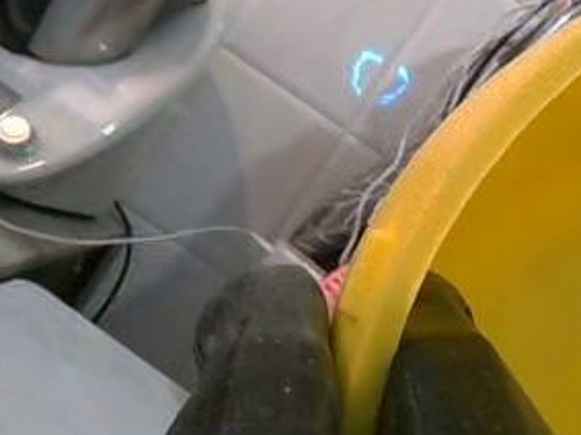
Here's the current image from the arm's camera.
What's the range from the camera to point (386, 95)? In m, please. 1.016 m.
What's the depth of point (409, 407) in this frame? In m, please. 0.067 m.
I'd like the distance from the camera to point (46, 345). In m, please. 0.571 m.
